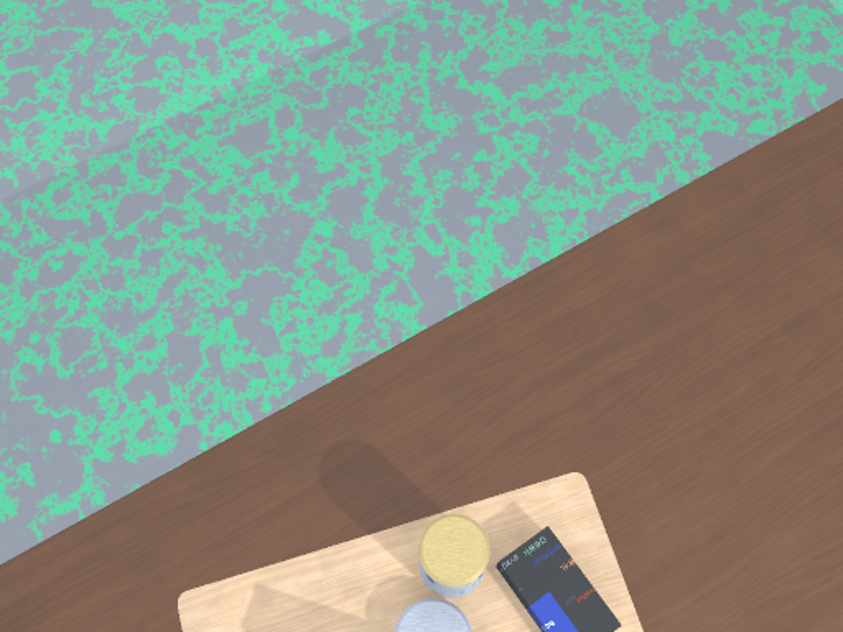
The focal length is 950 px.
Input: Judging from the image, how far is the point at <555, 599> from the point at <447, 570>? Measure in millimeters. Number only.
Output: 141
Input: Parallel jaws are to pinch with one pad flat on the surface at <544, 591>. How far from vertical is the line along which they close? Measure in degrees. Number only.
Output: 0
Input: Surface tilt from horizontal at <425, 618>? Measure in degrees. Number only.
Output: 0
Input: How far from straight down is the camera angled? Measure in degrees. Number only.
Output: 23
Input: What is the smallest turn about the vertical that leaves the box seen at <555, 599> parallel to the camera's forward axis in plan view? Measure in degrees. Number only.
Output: 34
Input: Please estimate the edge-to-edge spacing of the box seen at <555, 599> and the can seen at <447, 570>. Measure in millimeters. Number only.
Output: 13
